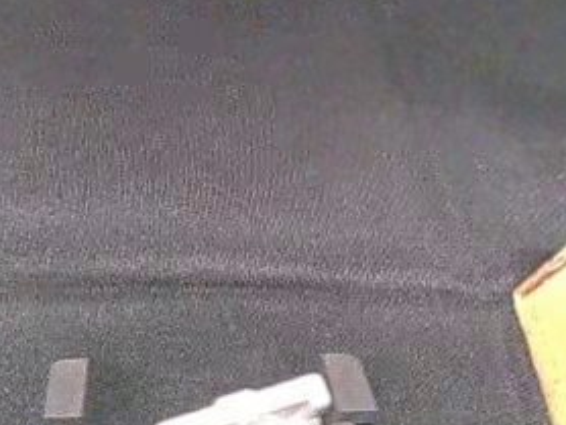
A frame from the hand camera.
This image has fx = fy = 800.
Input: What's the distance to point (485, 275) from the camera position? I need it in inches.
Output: 9.7 in.
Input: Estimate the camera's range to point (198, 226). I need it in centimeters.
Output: 22.8 cm.
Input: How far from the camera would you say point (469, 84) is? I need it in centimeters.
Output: 28.2 cm.
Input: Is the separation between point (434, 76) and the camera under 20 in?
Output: Yes.
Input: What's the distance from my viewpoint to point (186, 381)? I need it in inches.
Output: 8.2 in.
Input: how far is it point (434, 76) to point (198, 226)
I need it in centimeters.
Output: 10.4 cm.
